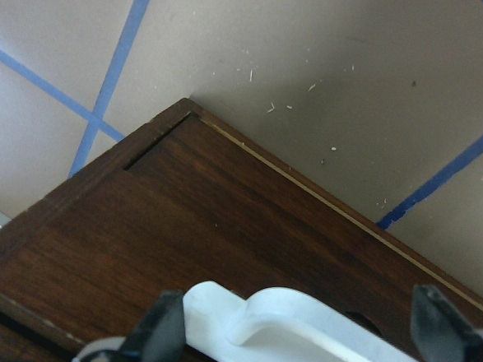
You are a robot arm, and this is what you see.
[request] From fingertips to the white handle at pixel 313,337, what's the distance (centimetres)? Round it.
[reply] 2
